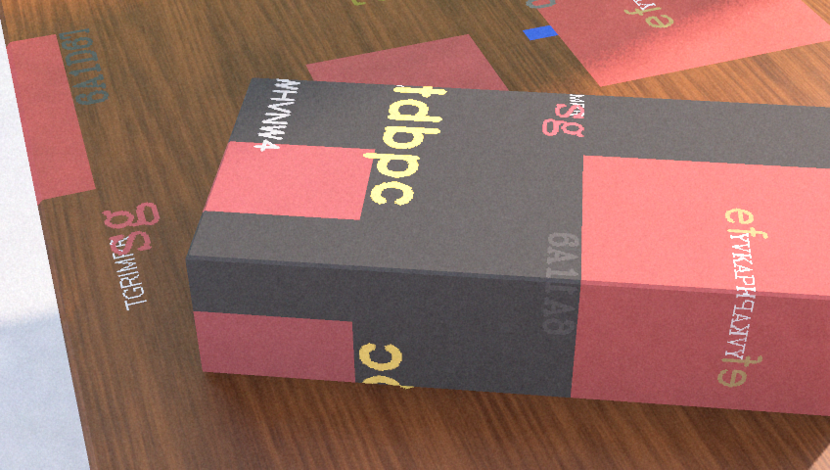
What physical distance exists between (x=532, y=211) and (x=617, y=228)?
23 mm

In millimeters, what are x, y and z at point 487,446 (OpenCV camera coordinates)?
(19, 56, 354)

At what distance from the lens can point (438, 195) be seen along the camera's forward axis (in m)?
0.368

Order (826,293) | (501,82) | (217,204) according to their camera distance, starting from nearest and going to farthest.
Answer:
(826,293) → (217,204) → (501,82)

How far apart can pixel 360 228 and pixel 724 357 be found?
101 millimetres

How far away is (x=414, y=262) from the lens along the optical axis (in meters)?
0.346

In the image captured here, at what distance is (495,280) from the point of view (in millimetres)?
342

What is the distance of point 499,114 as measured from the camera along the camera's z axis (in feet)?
1.305

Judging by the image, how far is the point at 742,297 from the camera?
0.337m

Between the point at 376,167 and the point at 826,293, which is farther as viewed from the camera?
the point at 376,167

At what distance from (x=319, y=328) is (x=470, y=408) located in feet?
0.152

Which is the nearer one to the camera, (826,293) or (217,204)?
(826,293)

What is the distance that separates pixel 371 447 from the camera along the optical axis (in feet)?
1.162

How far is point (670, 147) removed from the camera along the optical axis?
384 mm

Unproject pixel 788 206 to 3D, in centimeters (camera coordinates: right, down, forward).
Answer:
(10.1, -0.8, 36.3)

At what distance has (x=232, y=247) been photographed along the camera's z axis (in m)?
0.351

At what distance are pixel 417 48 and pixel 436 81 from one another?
0.079ft

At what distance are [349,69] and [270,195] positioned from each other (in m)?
0.139

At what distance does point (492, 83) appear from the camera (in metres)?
0.488

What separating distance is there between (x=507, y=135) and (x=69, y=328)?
0.455ft

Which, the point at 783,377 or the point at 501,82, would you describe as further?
the point at 501,82

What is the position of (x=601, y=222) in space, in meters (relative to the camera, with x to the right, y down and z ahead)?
(0.050, -0.003, 0.358)

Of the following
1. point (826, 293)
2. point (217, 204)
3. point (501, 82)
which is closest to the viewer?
point (826, 293)
